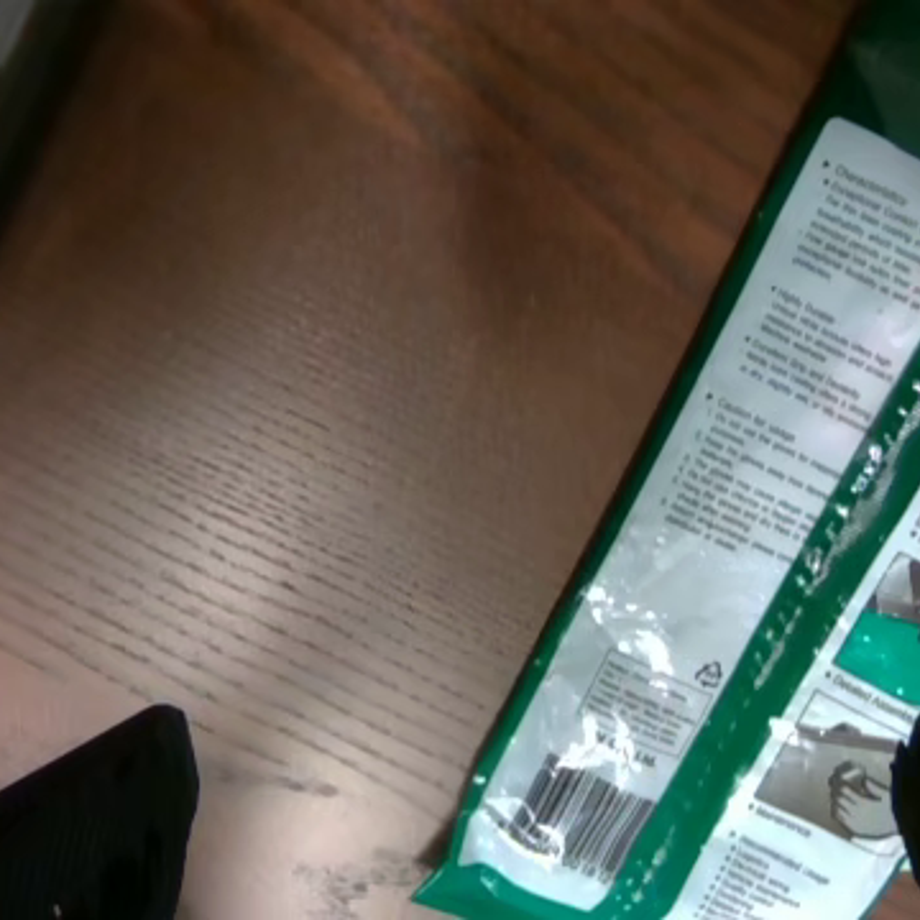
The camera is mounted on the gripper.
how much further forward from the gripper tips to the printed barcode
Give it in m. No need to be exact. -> 0.11 m
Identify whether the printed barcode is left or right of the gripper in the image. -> right
